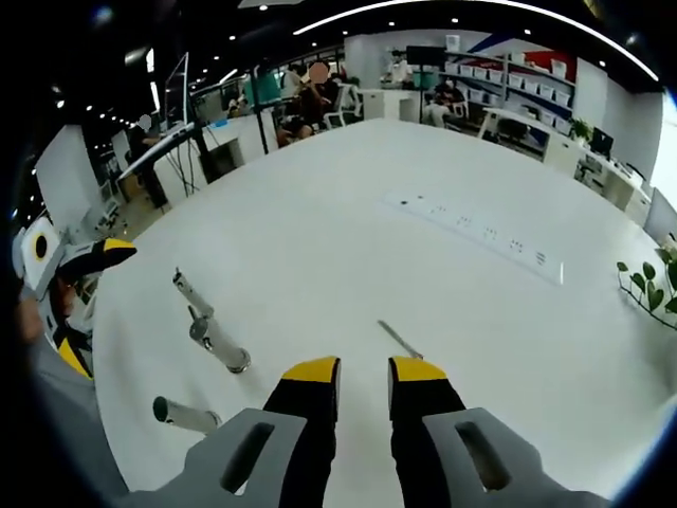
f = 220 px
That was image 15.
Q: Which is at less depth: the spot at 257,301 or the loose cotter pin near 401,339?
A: The loose cotter pin near 401,339.
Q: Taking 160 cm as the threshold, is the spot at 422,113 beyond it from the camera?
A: Yes.
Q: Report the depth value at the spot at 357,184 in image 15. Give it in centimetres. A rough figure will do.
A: 39 cm.
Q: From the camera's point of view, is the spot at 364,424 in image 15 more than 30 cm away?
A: No.
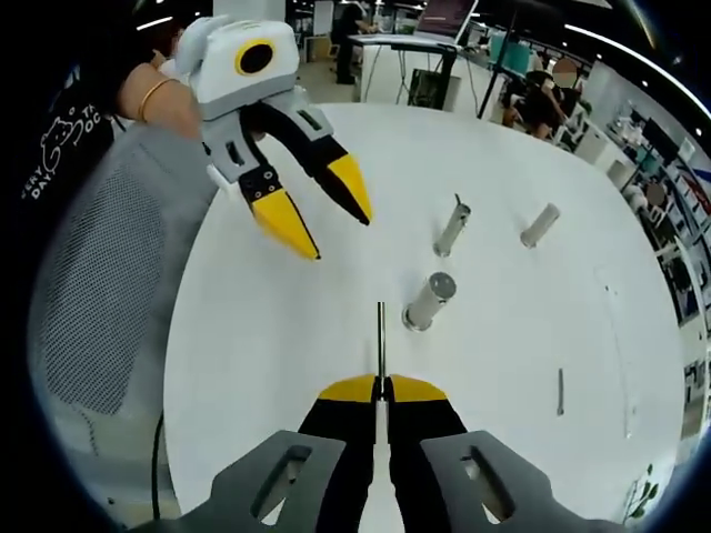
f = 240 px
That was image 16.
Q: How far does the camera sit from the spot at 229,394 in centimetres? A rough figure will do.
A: 15 cm.
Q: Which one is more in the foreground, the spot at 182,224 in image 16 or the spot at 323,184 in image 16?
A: The spot at 323,184 in image 16.
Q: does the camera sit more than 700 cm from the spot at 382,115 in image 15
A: No.
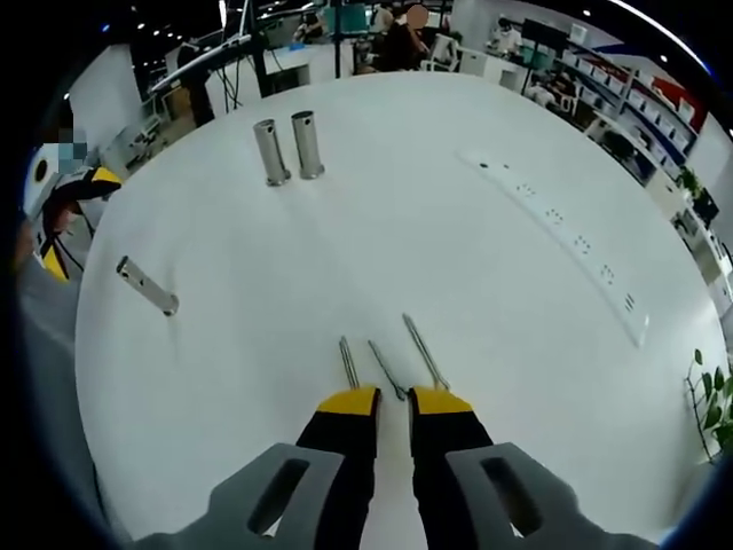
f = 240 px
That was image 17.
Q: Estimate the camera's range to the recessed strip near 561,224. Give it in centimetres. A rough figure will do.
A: 21 cm.
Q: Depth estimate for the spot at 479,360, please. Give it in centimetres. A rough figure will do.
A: 14 cm.
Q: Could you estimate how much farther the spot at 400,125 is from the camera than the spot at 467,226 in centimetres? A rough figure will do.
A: 9 cm.
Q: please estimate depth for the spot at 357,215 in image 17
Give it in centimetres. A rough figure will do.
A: 19 cm.
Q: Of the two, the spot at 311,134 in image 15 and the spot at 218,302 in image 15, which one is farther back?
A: The spot at 311,134 in image 15.
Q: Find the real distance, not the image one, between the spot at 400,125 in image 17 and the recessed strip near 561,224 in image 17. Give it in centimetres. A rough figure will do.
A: 24 cm.
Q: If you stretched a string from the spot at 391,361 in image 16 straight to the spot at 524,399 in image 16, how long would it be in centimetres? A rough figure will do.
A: 14 cm.
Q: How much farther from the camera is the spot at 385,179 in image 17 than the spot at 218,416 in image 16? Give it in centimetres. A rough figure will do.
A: 8 cm.
